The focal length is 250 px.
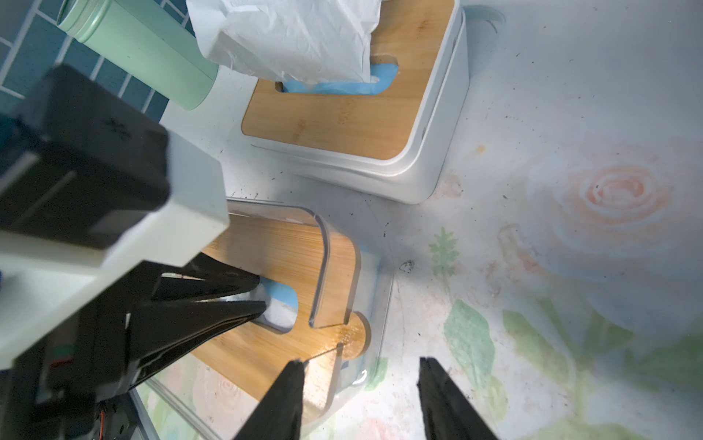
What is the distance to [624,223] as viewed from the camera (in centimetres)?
15.3

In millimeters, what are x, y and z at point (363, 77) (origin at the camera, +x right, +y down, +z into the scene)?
(6, -101, 177)

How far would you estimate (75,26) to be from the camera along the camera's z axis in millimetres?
306

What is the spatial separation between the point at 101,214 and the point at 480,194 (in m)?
0.210

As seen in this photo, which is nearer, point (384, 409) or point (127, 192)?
point (127, 192)

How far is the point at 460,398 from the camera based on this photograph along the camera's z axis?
7.2 centimetres

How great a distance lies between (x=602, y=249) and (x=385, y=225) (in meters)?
0.146

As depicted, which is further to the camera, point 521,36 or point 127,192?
point 521,36

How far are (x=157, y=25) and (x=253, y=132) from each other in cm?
28.5

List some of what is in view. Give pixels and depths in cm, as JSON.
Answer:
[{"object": "white tissue box", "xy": [430, 153], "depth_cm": 17.6}]

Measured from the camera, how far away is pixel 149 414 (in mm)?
315

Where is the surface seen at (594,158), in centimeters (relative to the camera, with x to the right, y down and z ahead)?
(16.2, -4.3, 16.6)

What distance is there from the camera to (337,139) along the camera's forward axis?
177 mm

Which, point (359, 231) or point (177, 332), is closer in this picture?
point (177, 332)

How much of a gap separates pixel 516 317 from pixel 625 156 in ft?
0.393

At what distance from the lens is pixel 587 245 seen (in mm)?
158

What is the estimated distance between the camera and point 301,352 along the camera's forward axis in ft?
0.471

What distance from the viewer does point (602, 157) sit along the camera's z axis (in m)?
0.165
